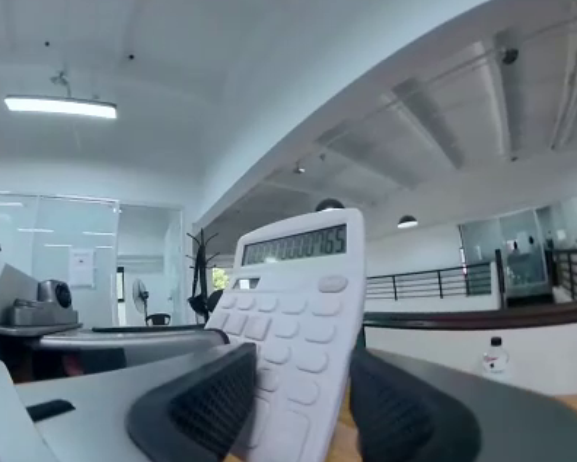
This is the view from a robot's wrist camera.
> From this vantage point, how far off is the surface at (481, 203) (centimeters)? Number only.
409.1
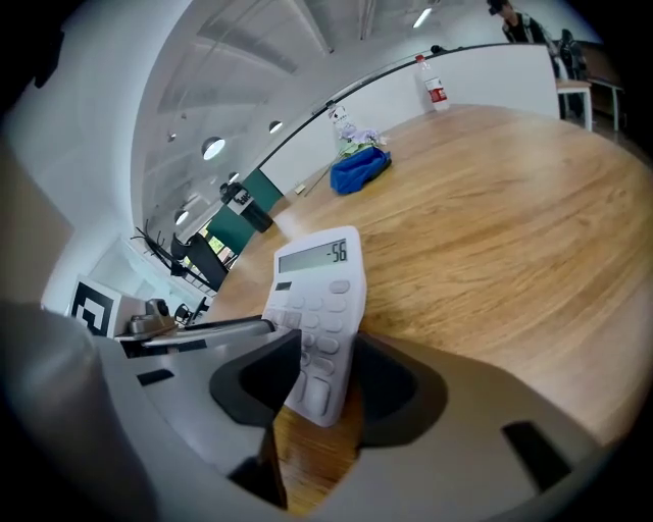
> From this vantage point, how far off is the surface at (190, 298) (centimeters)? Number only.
251.4
